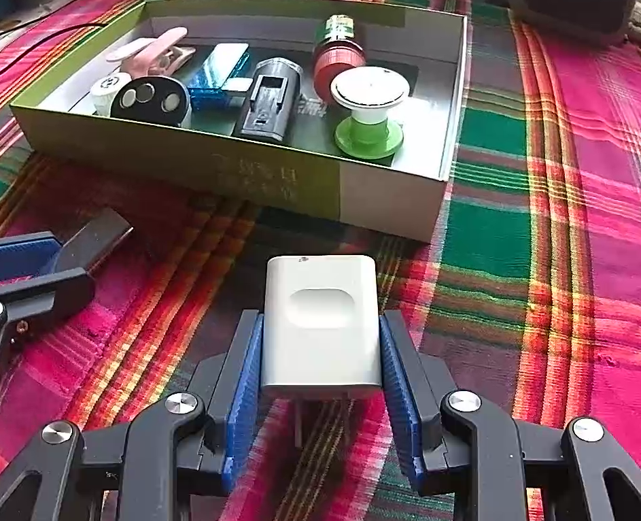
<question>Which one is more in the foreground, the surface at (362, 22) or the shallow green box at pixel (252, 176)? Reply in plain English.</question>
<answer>The shallow green box at pixel (252, 176) sits closer.</answer>
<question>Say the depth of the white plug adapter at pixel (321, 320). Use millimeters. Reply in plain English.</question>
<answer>Roughly 112 millimetres from the viewpoint.</answer>
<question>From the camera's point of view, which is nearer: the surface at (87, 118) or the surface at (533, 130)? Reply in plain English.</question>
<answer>The closer one is the surface at (87, 118).</answer>
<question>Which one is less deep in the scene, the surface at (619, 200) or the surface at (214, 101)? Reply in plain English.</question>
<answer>Going with the surface at (619, 200).</answer>
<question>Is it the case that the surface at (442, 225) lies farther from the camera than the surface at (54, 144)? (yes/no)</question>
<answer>no</answer>
